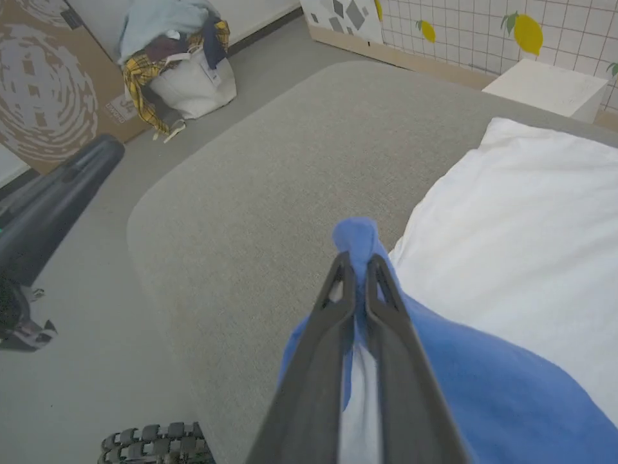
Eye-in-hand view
Which of the two, the surface at column 64, row 350 or the surface at column 286, row 66, is further from the camera?
Answer: the surface at column 286, row 66
Would you say the surface at column 58, row 356 is behind the surface at column 176, row 65, depth-wise, from the camera's view?
Answer: no
How much extra depth does the surface at column 261, row 91 have over the surface at column 26, row 372?
Answer: 50 centimetres
What's the range from the camera to the surface at column 0, row 99?
Answer: 144 centimetres
Estimate how far the surface at column 26, row 372 lies from the surface at column 58, row 356 in the physical scene.
Answer: 13 centimetres
